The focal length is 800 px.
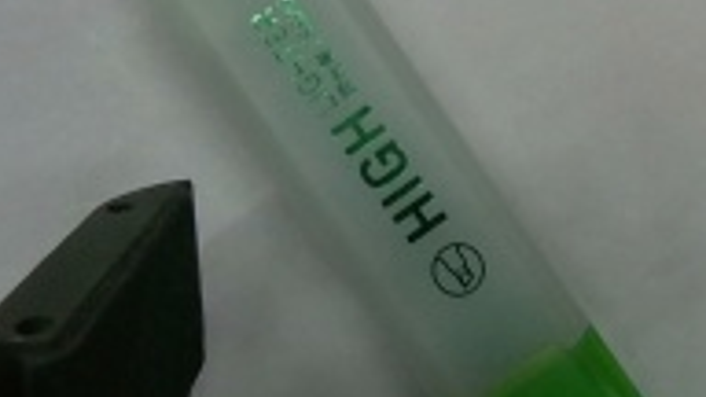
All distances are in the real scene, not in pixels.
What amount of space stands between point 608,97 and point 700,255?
2.8 centimetres

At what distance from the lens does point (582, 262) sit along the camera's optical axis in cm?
11.9

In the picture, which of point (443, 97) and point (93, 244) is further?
point (443, 97)

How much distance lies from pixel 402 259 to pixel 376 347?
1.9cm

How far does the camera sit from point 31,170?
119 mm

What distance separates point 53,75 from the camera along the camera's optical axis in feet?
0.394

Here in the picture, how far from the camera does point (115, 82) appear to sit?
12.0 cm

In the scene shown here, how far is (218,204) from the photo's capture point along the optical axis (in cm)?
11.9

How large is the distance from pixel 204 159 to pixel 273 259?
0.018 metres

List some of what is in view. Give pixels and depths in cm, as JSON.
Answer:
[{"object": "green highlighter", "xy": [417, 229], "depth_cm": 10.6}]

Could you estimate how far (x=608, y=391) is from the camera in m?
0.107

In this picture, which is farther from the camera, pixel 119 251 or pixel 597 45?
pixel 597 45

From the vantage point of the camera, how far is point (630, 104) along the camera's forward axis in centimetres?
12.0

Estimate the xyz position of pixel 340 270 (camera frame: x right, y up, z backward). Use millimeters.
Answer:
(-2, -11, -119)

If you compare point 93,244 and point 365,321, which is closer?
point 93,244

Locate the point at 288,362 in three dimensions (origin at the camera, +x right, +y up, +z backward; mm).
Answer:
(-9, -24, -118)

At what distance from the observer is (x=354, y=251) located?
10.7 cm
